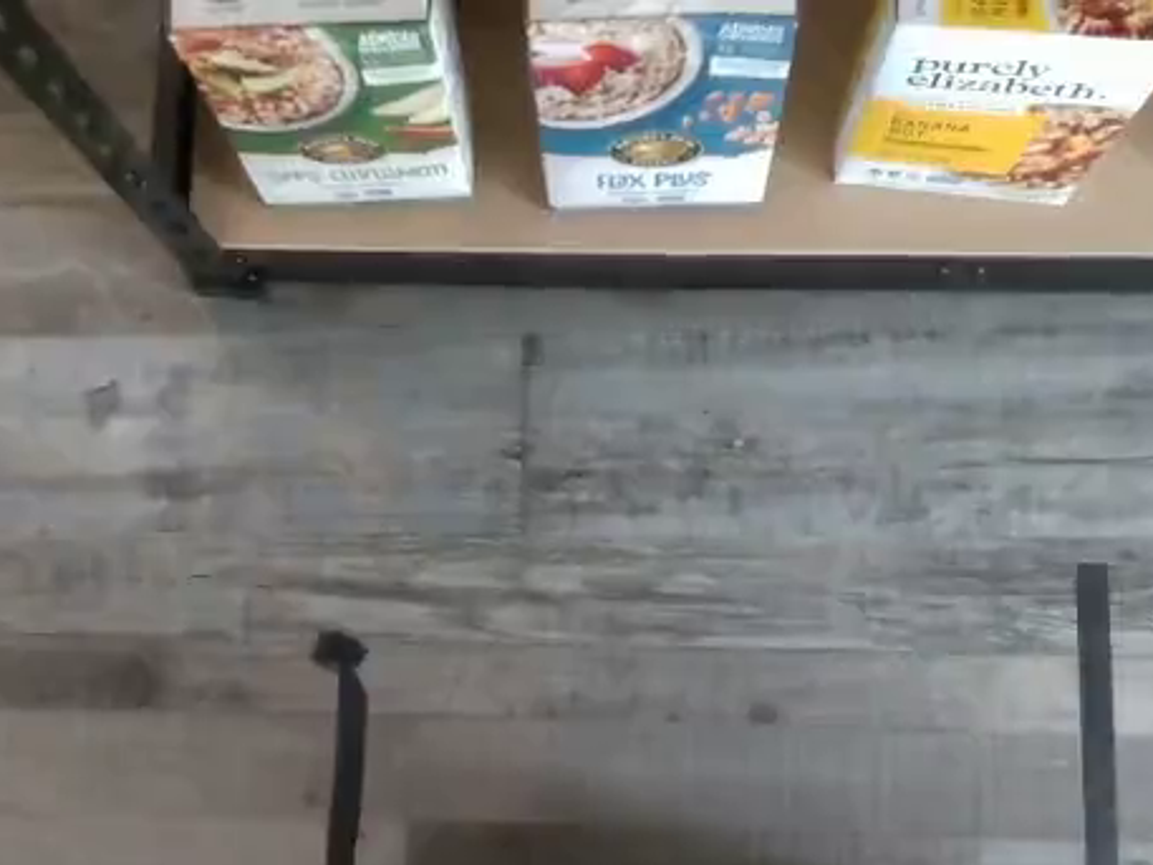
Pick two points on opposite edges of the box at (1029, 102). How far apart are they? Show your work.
Physical size ≈ 13.8 cm
Endpoints: (854, 102), (1144, 102)
Apparent size = 1144 - 854 = 290 px
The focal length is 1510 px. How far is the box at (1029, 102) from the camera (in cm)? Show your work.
Depth = focal length · physical size / apparent size = 1510 · 13.8 / 290 = 71.9 cm
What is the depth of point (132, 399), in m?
1.007
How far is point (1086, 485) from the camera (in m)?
0.938
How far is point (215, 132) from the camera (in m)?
0.927
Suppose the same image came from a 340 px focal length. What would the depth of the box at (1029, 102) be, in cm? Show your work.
Depth = focal length · physical size / apparent size = 340 · 13.8 / 290 = 16.2 cm
